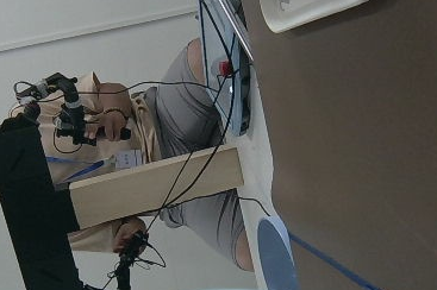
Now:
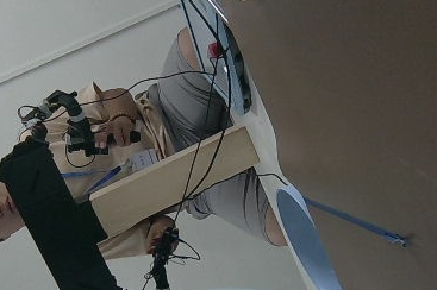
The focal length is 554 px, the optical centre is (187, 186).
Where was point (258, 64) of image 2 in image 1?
[273, 96]
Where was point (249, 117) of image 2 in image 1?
[243, 140]
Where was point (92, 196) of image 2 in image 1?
[72, 185]
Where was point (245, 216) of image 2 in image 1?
[218, 235]
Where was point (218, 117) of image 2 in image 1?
[210, 132]
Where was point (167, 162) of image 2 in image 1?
[153, 166]
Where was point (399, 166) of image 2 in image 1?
[398, 227]
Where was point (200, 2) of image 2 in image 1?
[219, 19]
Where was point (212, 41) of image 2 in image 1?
[224, 59]
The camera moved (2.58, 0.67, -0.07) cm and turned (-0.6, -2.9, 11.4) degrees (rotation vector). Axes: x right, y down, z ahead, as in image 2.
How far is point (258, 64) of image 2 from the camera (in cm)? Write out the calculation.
Match in image 1: (273, 96)
Lens distortion: small
Without the rotation = (273, 96) rotated by (0.6, 2.9, -11.4) degrees = (282, 71)
Shift in x = 282 - 258 = 24 px
Pixels from centre = 282 - 187 = 95 px
Depth = (focal length · move right - pixels from centre · move ahead) / shift = (554 · 2.58 - 95 · (-0.07)) / 24 = (1429.32 - (-6.65)) / 24 = 1435.97 / 24 = 59.8 cm
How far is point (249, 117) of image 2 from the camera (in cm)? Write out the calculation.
Match in image 1: (243, 140)
Lens distortion: small
Without the rotation = (243, 140) rotated by (0.6, 2.9, -11.4) degrees = (261, 121)
Shift in x = 261 - 249 = 12 px
Pixels from centre = 261 - 187 = 74 px
Depth = (focal length · move right - pixels from centre · move ahead) / shift = (554 · 2.58 - 74 · (-0.07)) / 12 = (1429.32 - (-5.18)) / 12 = 1434.5 / 12 = 119.5 cm
